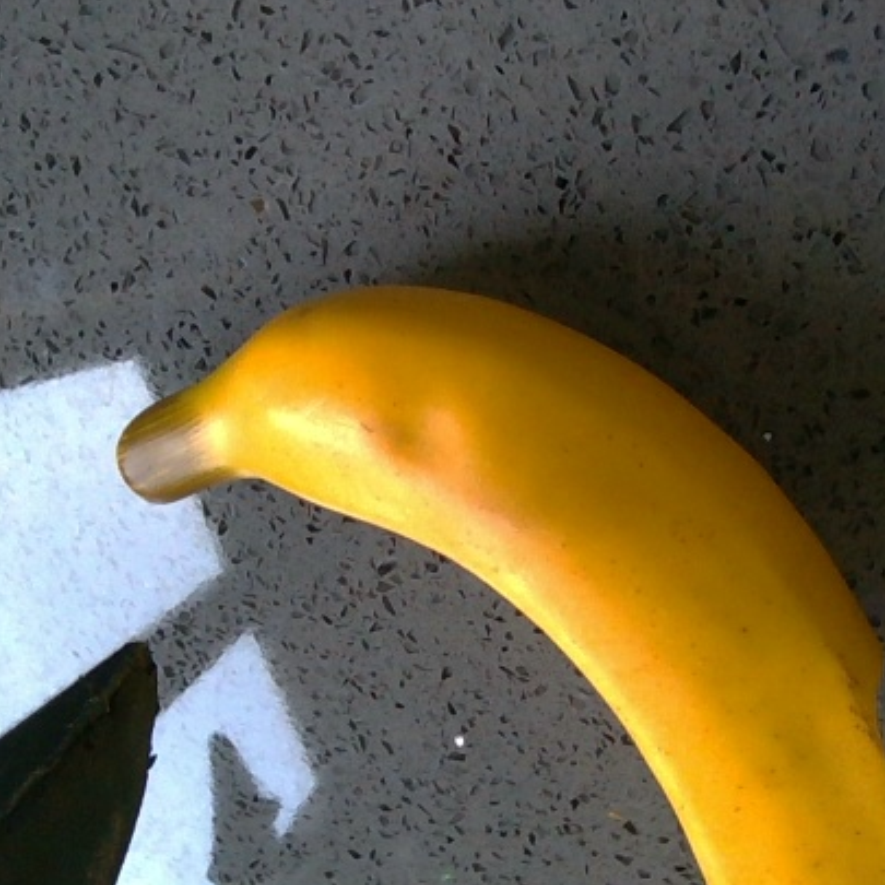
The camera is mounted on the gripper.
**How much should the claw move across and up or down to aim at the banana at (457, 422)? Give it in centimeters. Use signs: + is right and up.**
[-0.6, 1.9]

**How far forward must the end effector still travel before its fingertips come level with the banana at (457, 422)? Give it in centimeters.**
2.7

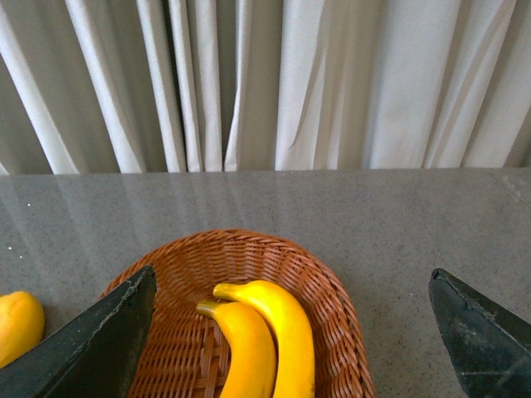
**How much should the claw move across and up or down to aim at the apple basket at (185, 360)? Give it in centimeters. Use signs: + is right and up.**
[-8.4, -21.3]

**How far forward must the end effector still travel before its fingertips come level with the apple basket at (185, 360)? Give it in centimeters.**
11.7

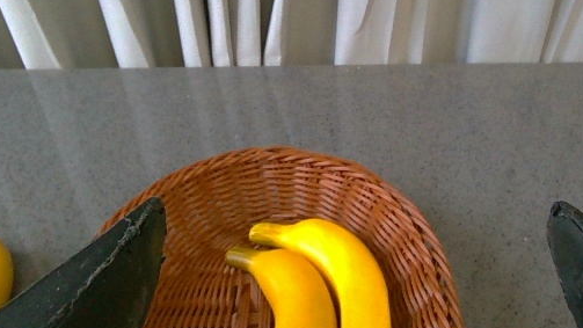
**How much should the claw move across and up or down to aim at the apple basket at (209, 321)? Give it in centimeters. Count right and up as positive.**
[-8.3, -21.1]

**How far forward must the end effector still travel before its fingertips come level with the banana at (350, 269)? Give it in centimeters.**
13.4

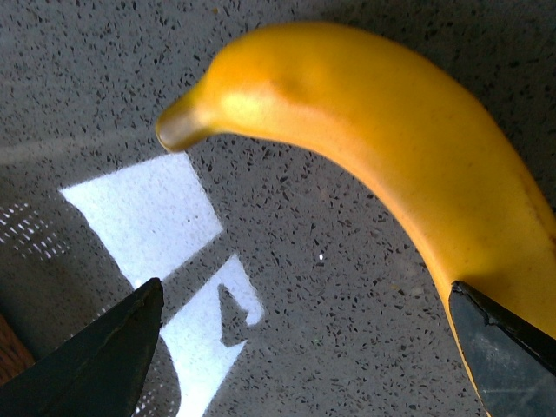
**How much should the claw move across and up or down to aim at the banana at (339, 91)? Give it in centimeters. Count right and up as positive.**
[0.8, 5.2]

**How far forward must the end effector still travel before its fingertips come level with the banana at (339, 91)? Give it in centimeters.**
1.8

